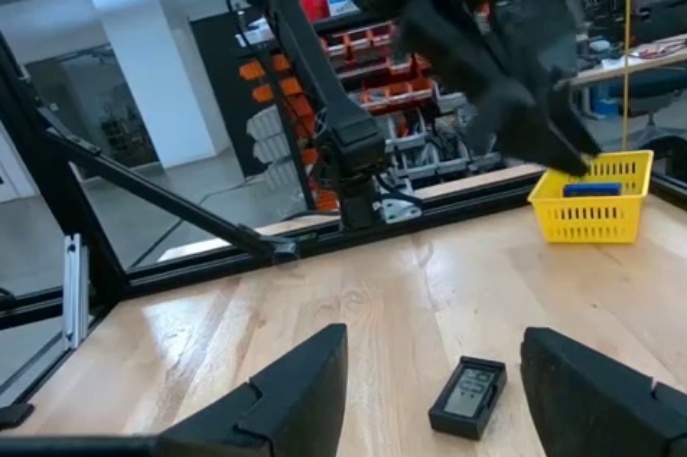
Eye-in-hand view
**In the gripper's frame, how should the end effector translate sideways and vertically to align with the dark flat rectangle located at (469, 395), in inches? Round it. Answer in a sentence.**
The in-plane displacement from the gripper axis to the dark flat rectangle located at (469, 395) amounts to 2in right and 6in down.

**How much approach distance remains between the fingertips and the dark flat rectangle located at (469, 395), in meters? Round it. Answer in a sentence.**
Along the gripper's pointing direction, the dark flat rectangle located at (469, 395) lies ahead of the fingertips by 0.17m.

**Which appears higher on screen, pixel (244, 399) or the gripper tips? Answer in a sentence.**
In the 2D image, the gripper tips appear higher than pixel (244, 399).

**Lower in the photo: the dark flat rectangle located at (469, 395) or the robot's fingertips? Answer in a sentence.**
The dark flat rectangle located at (469, 395) is lower in the photo.

